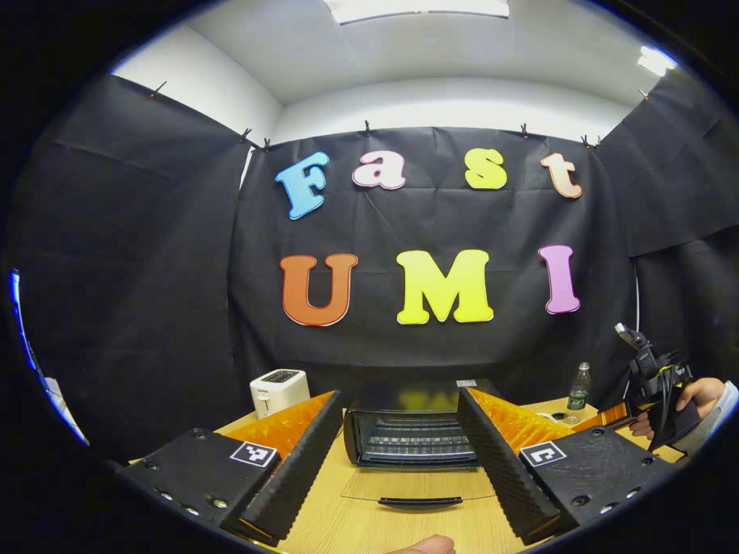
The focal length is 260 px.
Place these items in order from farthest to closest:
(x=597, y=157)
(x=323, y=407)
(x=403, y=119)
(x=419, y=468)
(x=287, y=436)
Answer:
1. (x=403, y=119)
2. (x=597, y=157)
3. (x=419, y=468)
4. (x=323, y=407)
5. (x=287, y=436)

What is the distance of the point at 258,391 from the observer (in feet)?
1.966

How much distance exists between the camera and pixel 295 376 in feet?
2.290

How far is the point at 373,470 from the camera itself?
0.403m

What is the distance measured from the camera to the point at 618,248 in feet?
2.098

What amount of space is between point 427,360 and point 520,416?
29.79 inches

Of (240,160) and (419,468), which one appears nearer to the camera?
(419,468)

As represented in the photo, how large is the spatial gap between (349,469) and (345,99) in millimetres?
2026

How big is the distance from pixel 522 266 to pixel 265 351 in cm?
104.7

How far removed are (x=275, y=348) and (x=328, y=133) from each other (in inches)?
45.68

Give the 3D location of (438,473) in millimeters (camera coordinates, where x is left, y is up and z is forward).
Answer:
(-123, -466, 369)

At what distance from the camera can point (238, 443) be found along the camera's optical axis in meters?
0.069

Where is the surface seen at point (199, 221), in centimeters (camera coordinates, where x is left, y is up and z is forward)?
(68.1, 24.9, 83.1)

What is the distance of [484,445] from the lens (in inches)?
3.29

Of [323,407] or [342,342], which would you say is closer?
[323,407]

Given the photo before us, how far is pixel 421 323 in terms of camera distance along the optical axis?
834 millimetres

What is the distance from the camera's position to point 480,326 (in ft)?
2.587

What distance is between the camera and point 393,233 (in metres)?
0.933

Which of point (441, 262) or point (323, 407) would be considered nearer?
point (323, 407)

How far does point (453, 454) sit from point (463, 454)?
0.071 feet

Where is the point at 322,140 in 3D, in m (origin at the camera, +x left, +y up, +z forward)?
(0.249, 0.740, 1.065)

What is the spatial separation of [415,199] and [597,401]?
1197mm

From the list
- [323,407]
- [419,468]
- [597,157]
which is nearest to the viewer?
[323,407]
